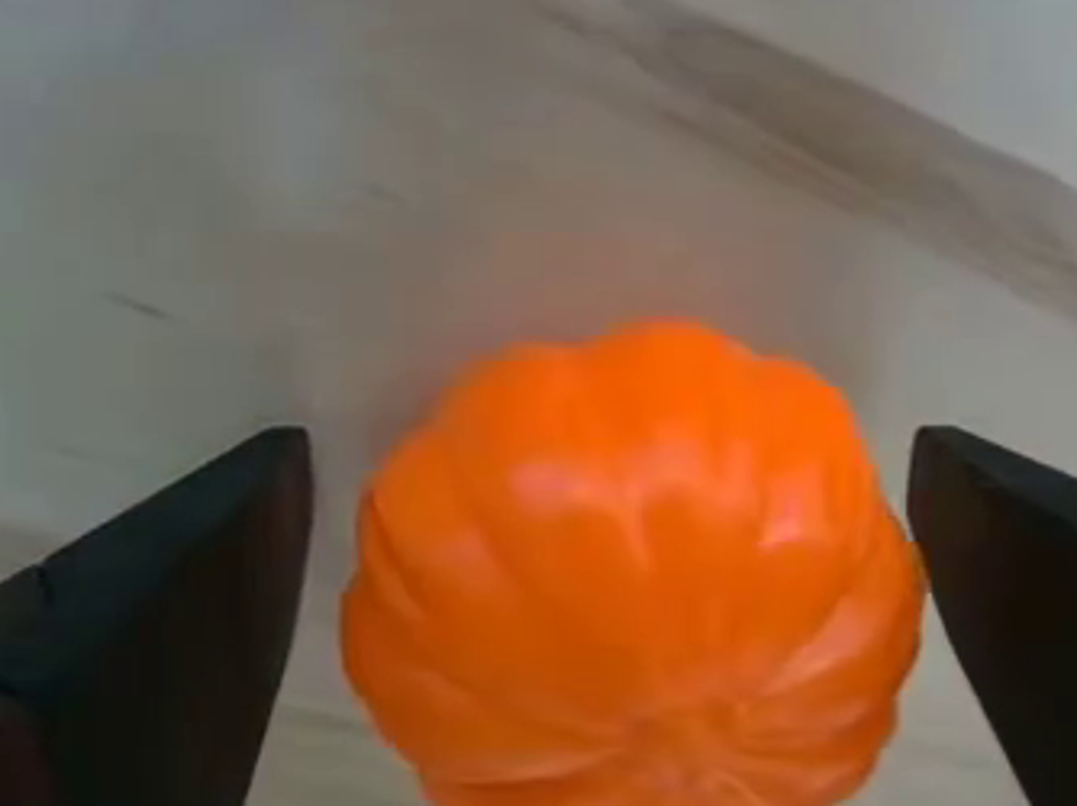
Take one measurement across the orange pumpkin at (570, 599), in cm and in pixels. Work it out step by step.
Real size ≈ 4.9 cm
Edge pixels: (346, 599), (920, 599)
Size in pixels = 920 - 346 = 574 px
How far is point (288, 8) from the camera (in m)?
0.094
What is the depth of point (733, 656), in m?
0.080
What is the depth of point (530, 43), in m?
0.098
